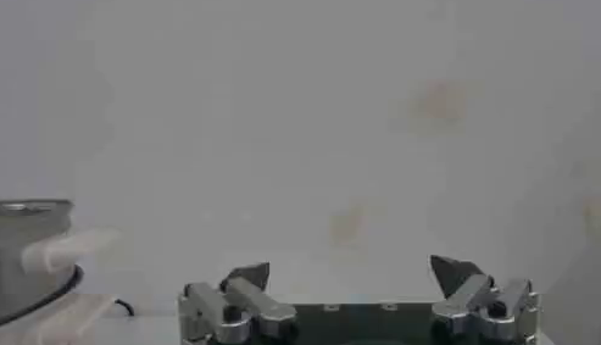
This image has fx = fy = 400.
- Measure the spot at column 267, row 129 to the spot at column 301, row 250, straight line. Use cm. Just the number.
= 19.9
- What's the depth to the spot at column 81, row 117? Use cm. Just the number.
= 67.2
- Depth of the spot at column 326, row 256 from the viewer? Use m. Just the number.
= 0.636
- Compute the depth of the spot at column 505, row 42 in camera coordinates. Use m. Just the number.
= 0.577
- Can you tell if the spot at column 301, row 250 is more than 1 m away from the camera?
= No
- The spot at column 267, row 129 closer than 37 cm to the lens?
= No
